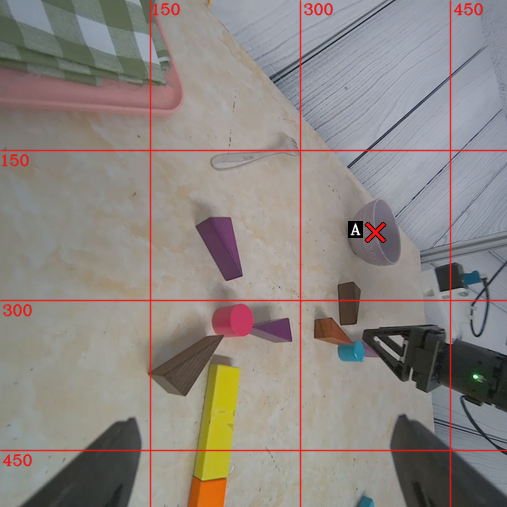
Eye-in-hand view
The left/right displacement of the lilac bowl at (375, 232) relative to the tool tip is 7.6 in right.
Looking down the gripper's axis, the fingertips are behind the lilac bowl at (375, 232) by 15.1 in.
